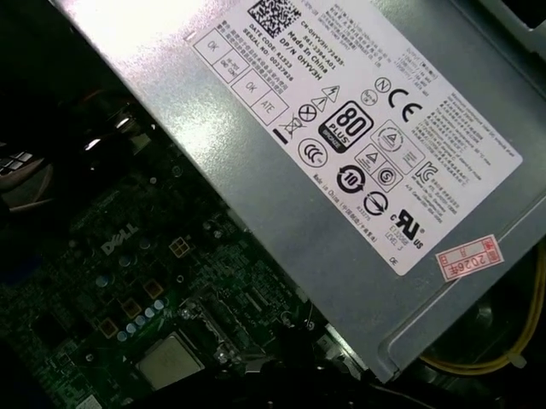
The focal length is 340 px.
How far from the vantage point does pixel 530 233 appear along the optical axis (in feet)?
0.263

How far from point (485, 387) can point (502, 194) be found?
0.190m

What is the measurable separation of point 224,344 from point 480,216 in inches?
6.89

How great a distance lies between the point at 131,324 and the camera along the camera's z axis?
0.206m

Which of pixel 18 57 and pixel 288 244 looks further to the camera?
pixel 18 57

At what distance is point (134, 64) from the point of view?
0.084 meters

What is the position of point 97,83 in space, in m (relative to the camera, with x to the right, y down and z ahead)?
(-0.081, -0.058, 0.153)

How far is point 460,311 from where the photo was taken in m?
0.078

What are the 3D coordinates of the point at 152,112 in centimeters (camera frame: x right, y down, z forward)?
(-3.0, -2.4, 8.4)

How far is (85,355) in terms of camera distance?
21.2 cm

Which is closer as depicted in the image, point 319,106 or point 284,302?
point 319,106

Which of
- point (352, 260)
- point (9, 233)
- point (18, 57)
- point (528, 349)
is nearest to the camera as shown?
point (352, 260)

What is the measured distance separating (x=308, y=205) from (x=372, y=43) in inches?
1.75

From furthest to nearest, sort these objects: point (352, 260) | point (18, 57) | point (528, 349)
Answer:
point (528, 349), point (18, 57), point (352, 260)

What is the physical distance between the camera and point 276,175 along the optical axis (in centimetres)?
8.1

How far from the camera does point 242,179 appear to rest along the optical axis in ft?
0.267

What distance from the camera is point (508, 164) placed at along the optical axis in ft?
0.268

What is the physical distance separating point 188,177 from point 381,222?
168mm

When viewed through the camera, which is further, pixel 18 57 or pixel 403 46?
pixel 18 57

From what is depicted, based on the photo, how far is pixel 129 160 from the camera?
19.6 centimetres

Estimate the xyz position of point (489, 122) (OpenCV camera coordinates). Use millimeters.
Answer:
(54, -21, 83)

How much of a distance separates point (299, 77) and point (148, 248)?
17.2 centimetres

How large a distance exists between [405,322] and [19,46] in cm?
15.4
